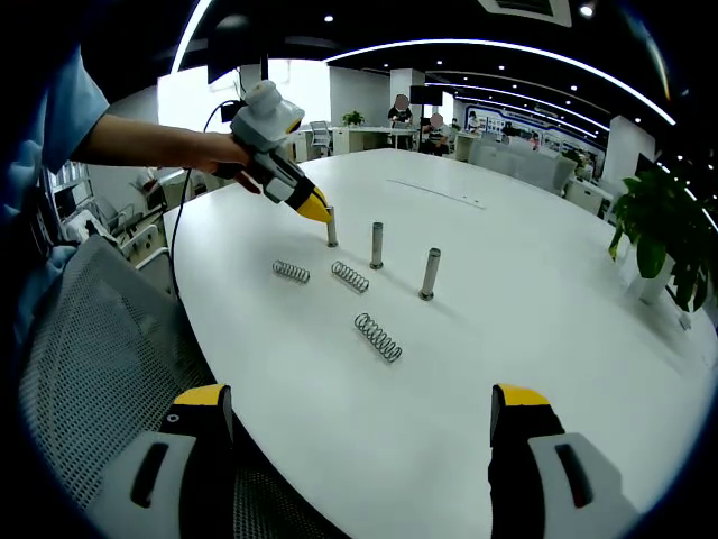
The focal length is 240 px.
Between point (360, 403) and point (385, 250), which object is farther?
point (385, 250)

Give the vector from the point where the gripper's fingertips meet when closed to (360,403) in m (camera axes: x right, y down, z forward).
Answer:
(-0.006, 0.033, 0.036)

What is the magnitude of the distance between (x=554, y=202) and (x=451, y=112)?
6.453 metres

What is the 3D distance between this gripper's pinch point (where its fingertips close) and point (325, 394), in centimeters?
5.9

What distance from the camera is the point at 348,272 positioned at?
276 millimetres

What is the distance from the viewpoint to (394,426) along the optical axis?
0.146 m

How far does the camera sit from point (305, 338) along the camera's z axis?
210mm

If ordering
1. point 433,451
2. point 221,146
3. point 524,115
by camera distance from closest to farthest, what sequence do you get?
point 433,451, point 221,146, point 524,115

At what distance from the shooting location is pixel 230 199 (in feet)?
1.819

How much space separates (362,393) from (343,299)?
0.359ft

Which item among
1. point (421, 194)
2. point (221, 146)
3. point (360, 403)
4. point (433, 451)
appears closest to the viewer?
point (433, 451)

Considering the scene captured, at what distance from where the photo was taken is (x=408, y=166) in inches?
31.11

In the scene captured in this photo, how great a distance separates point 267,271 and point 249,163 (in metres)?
0.139

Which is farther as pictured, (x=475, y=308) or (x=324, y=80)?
(x=324, y=80)

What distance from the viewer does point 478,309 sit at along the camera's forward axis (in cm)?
23.7

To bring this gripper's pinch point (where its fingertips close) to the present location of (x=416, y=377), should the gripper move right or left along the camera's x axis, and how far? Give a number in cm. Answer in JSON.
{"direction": "right", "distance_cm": 4.0}

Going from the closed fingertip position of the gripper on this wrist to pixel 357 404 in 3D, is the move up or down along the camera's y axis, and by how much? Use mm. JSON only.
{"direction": "down", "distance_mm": 33}

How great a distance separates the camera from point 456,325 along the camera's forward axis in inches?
8.70

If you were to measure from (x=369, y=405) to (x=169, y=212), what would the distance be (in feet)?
2.543

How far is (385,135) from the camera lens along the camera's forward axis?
12.148 ft

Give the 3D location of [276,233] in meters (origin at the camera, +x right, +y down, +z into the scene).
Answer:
(-0.146, -0.076, 0.375)

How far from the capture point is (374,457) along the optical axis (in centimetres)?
12.7

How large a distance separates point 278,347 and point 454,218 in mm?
385

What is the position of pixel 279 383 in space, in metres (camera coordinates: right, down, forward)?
(-0.068, 0.086, 0.172)

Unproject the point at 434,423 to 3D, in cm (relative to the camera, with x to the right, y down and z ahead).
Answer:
(5.3, 10.7, 14.5)

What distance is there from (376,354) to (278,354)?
0.284 ft

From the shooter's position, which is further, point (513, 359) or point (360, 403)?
point (513, 359)
